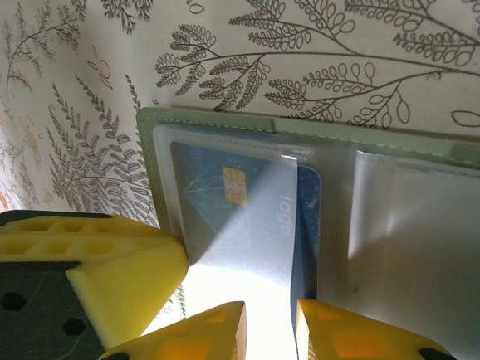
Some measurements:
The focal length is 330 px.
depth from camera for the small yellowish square 9 centimetres.
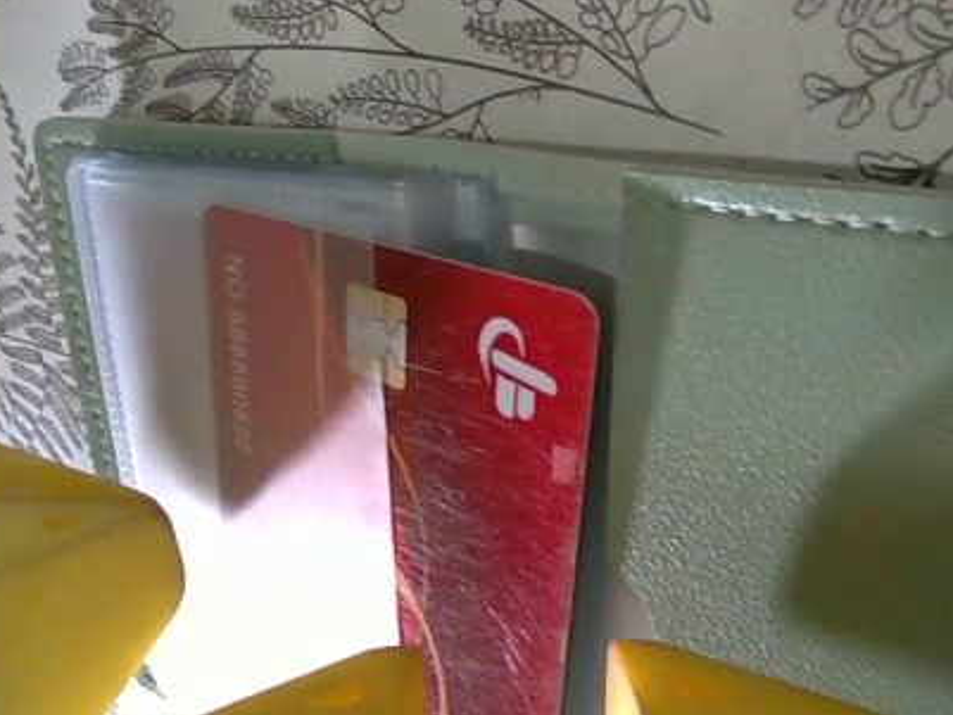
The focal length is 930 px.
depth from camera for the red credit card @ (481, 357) 10 centimetres.
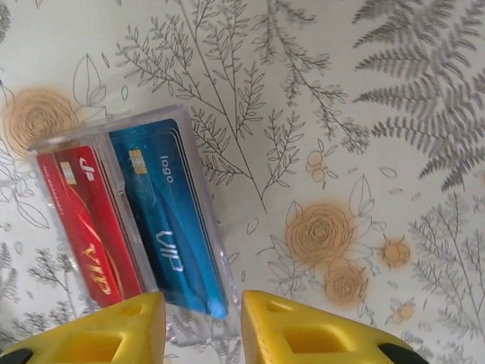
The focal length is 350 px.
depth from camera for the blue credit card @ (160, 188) 15 centimetres.
